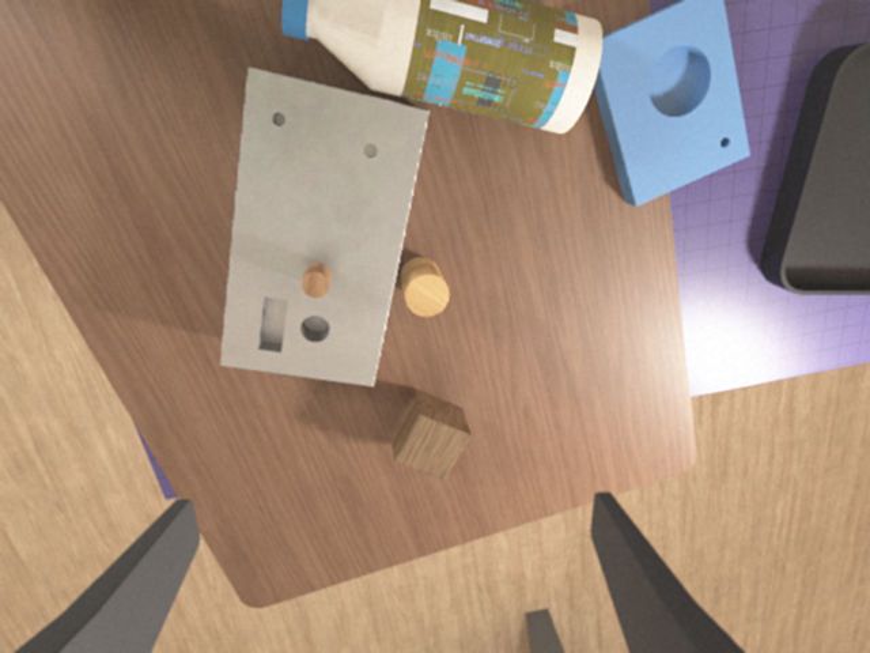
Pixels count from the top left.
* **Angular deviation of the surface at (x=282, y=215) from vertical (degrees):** 90 deg
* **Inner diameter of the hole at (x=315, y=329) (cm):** 1.9 cm
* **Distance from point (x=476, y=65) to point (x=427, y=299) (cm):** 14.4 cm
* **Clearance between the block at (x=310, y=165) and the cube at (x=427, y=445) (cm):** 4.2 cm
